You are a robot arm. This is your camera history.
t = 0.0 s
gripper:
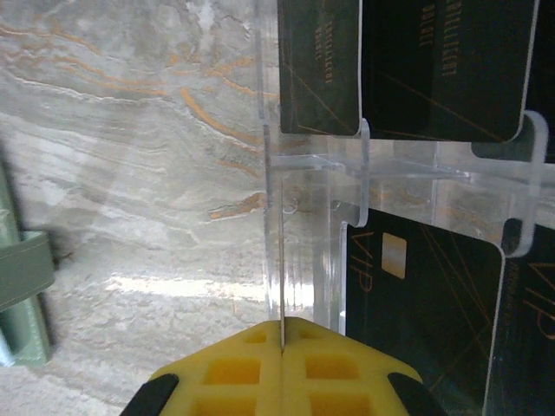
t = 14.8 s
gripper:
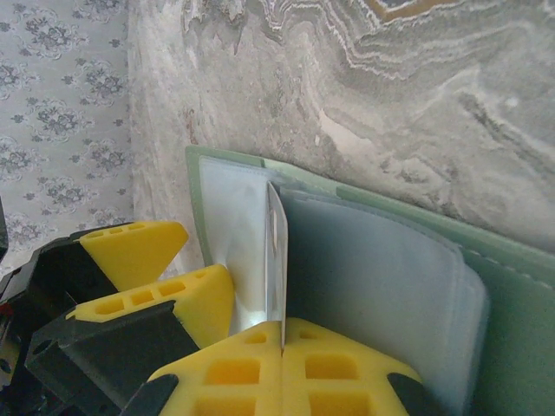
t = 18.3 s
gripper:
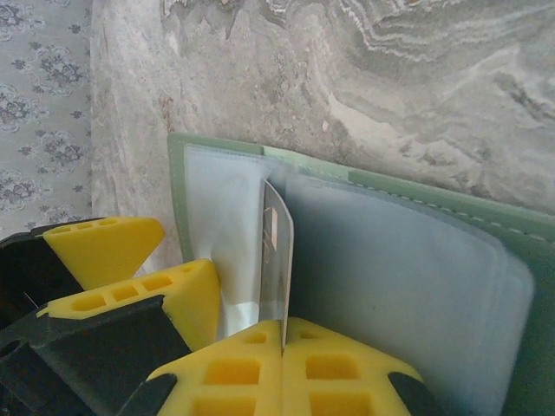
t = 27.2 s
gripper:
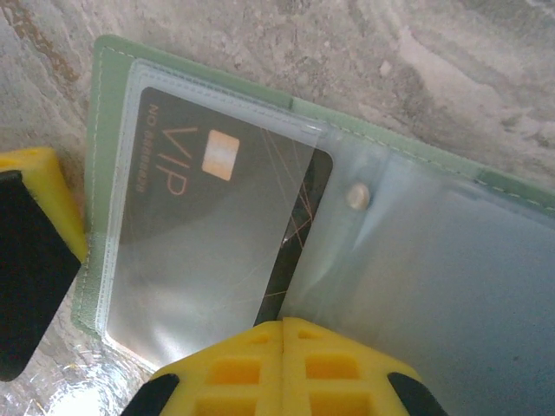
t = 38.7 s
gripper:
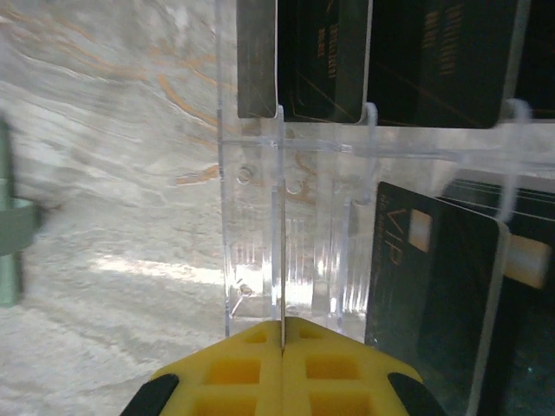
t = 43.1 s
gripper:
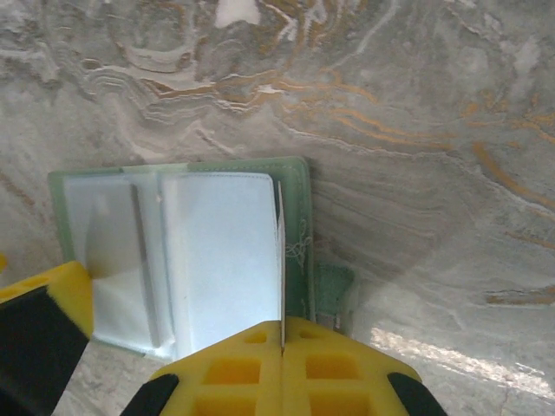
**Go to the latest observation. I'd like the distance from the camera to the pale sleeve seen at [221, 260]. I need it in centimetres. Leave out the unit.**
14.6

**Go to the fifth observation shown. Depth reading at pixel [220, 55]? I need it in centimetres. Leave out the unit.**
15.5

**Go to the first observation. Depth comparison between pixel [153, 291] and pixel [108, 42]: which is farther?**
pixel [153, 291]

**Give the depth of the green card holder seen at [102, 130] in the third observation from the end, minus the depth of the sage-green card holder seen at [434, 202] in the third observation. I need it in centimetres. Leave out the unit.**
3.9

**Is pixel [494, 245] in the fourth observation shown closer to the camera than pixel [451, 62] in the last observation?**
Yes

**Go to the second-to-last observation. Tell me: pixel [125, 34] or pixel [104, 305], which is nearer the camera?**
pixel [125, 34]

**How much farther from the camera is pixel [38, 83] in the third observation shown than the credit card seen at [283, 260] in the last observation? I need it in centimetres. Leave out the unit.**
34.0

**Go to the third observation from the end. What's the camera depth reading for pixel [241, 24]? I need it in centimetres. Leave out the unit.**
8.6

